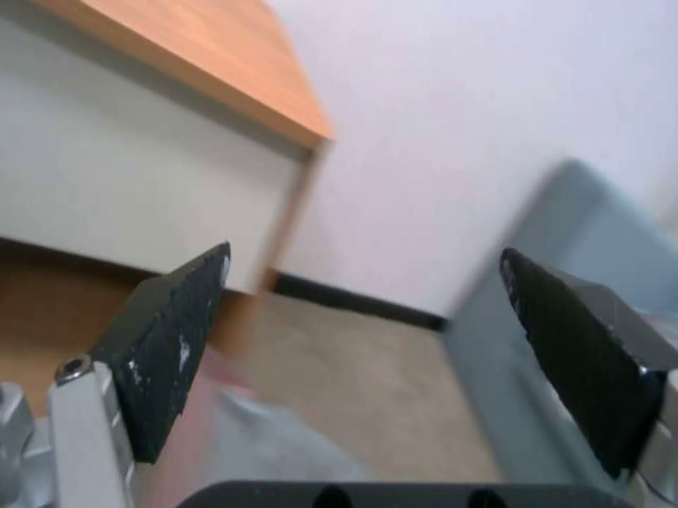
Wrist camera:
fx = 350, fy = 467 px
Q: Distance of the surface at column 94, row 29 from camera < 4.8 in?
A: No
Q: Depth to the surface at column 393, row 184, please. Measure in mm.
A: ~807 mm
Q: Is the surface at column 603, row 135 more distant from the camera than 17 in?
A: Yes
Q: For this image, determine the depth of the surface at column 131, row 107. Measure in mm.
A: ~233 mm
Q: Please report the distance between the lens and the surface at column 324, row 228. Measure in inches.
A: ~32.0 in
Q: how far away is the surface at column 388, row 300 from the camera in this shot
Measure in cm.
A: ~101.2 cm
